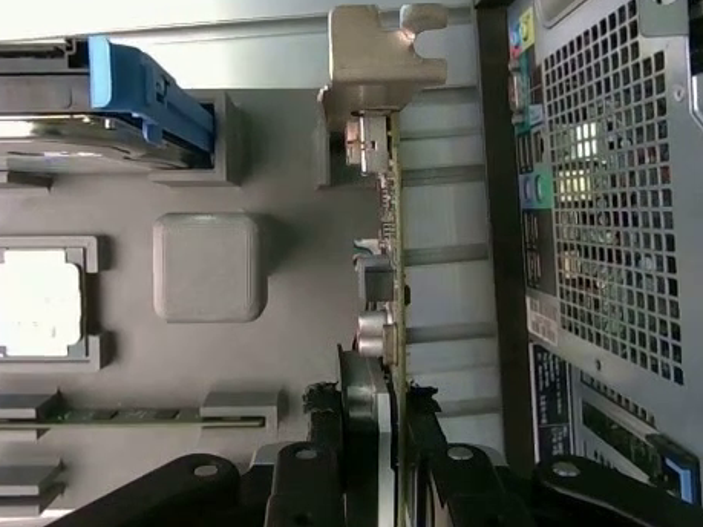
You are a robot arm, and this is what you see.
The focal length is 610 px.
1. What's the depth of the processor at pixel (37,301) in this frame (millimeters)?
278 mm
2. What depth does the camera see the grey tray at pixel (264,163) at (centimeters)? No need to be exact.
29 cm
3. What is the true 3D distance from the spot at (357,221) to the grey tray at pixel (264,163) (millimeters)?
54 mm
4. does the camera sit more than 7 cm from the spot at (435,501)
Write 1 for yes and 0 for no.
1
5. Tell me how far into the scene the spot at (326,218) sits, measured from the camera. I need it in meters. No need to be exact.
0.30 m
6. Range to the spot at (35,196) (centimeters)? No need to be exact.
29 cm
